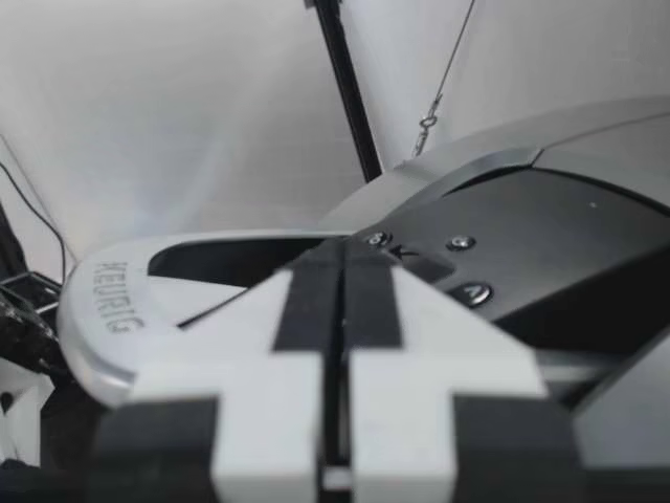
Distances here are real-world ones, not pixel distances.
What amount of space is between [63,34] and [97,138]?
13.3cm

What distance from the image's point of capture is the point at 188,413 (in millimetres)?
64

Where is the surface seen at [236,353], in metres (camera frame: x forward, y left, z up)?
(0.074, 0.011, -0.010)

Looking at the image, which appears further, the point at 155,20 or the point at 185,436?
the point at 155,20

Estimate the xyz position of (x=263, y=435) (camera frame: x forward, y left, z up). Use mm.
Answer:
(61, 6, -16)

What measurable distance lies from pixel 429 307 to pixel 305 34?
691 mm

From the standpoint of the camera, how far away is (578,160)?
0.797ft

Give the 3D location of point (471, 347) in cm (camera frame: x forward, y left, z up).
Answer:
(7.4, -1.5, -1.0)

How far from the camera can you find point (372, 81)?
0.70 meters

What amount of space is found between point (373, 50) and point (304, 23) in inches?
3.75

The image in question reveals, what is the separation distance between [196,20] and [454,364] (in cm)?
76.2

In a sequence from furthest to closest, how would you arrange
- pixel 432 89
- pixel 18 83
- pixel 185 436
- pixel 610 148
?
1. pixel 18 83
2. pixel 432 89
3. pixel 610 148
4. pixel 185 436

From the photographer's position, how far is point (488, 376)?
68 mm

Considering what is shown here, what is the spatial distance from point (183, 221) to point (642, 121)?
728mm

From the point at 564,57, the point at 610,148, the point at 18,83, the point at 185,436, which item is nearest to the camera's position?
the point at 185,436

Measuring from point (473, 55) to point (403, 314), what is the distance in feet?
1.64

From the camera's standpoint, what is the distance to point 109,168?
0.89m

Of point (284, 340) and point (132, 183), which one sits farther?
point (132, 183)

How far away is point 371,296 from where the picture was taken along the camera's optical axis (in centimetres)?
8.8

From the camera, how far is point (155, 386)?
6.8cm

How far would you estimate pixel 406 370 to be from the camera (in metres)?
0.07

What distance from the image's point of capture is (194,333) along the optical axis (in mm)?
78
